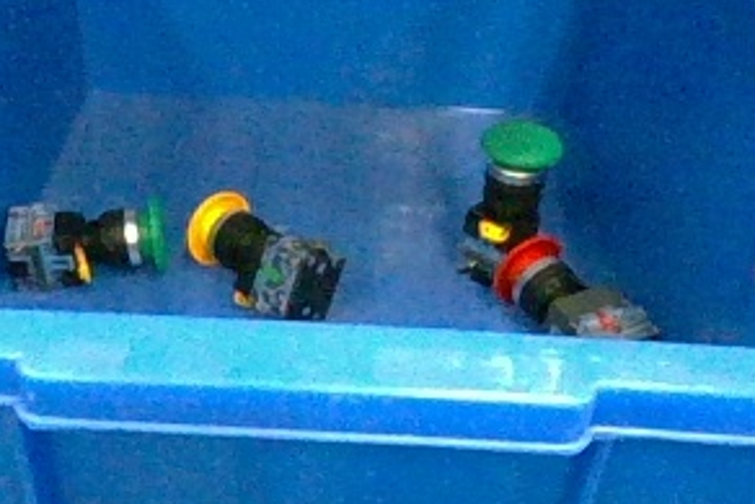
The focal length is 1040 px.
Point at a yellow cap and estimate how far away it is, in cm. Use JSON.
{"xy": [200, 231], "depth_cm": 52.0}
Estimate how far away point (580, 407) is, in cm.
21.0
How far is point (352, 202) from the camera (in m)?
0.587
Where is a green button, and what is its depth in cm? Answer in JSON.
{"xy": [515, 146], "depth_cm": 51.8}
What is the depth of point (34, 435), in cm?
24.2
